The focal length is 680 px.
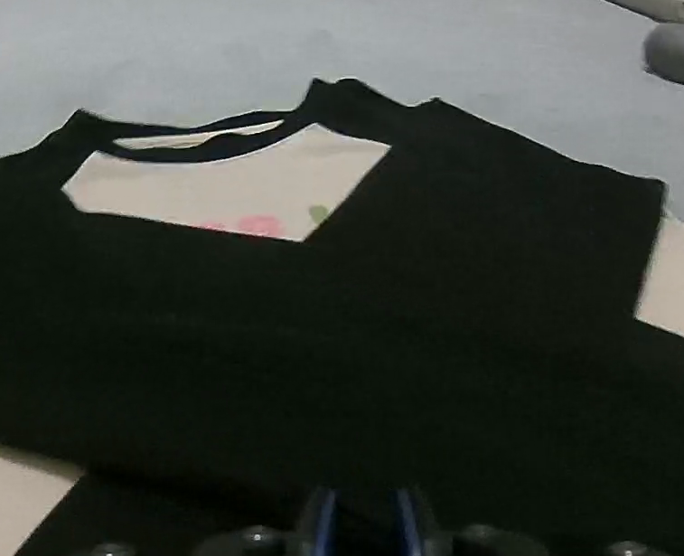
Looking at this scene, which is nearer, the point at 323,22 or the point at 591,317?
the point at 591,317

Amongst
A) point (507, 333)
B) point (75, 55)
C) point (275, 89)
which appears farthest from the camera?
point (75, 55)

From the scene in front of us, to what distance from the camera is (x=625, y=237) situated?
10.78 inches

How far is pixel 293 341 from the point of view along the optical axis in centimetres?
21.3

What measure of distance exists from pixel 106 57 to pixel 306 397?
47.6 cm

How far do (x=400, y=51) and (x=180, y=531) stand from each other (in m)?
0.50

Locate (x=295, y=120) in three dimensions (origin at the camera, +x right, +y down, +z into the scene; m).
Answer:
(-0.027, -0.091, 0.383)

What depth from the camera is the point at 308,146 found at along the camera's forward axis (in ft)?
1.17

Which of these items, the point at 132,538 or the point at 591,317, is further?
the point at 591,317

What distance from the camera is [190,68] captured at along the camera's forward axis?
50.9 centimetres

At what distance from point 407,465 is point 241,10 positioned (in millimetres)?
668

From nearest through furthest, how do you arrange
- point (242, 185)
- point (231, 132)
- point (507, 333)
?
point (507, 333) < point (242, 185) < point (231, 132)

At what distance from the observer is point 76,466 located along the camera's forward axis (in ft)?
0.56

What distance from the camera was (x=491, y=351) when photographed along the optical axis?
0.21 m

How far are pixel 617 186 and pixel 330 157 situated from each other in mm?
146

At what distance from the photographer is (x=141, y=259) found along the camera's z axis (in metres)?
0.26

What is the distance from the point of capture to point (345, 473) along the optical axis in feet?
0.54

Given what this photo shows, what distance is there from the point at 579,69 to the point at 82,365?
0.52m

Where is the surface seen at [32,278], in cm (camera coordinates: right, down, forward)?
(-12.0, -0.2, 24.2)

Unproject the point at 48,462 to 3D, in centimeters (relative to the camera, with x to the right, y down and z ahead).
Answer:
(-8.4, 5.0, 17.3)

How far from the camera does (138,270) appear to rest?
0.25m

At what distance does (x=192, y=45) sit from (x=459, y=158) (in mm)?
341

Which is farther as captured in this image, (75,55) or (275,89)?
(75,55)
